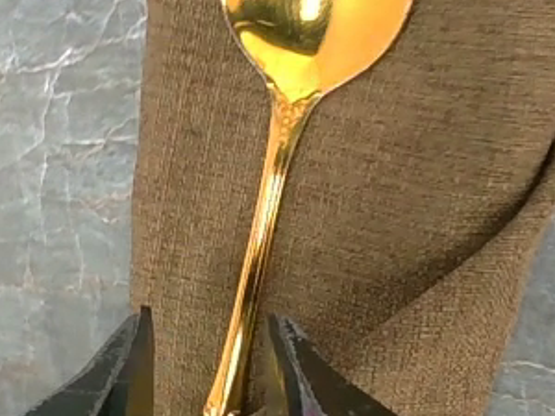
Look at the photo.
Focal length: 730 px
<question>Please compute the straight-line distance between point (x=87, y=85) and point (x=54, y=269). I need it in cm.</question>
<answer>5.3cm</answer>
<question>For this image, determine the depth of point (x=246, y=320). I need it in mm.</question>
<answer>172mm</answer>
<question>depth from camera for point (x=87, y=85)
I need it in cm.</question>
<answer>19.0cm</answer>
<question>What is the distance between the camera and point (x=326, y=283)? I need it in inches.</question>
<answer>6.6in</answer>
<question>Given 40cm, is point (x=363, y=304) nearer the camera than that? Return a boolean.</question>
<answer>true</answer>
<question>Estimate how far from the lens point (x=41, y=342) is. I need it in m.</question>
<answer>0.207m</answer>
